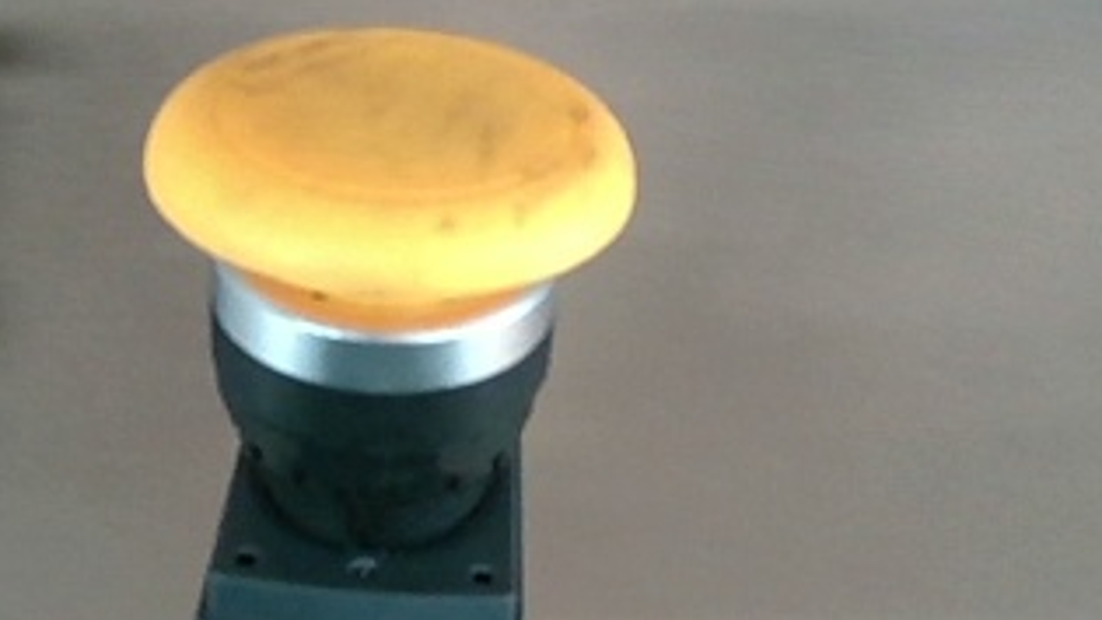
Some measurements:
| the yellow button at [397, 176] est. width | 4.1cm. |
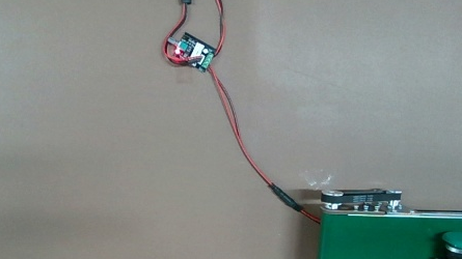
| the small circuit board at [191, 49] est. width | 3.3cm. |
